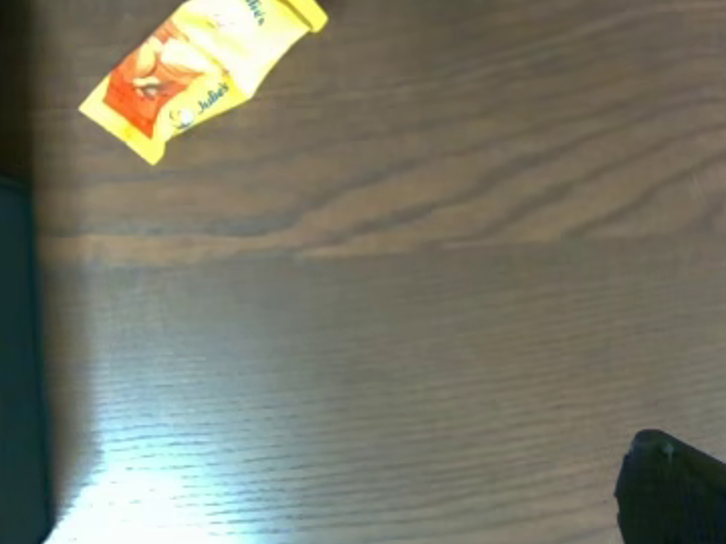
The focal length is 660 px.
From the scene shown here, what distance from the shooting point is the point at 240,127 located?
1.106 ft

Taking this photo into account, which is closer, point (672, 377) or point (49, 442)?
point (49, 442)

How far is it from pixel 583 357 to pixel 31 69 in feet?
1.08

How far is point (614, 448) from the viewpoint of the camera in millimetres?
363

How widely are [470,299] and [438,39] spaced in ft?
0.46

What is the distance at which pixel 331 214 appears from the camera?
343 mm

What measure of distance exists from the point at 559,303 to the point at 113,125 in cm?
24.9

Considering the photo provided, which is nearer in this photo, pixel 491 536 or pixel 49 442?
pixel 49 442

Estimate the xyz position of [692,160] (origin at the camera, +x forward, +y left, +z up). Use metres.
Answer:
(0.364, -0.175, 0.060)

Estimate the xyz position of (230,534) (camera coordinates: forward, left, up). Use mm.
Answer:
(341, 69, -137)

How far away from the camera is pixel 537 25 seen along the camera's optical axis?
35.3 centimetres

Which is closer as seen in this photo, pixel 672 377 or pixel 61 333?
pixel 61 333

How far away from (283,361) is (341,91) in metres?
0.14

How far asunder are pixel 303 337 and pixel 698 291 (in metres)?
0.21

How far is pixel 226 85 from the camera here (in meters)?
0.32

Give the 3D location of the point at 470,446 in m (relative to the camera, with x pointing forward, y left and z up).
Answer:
(0.354, -0.055, -0.091)

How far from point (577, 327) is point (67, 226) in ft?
0.90

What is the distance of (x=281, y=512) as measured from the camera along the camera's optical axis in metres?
0.34

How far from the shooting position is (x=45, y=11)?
0.32 m

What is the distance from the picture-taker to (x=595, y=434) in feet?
1.19

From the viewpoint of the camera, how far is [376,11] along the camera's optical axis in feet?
1.13
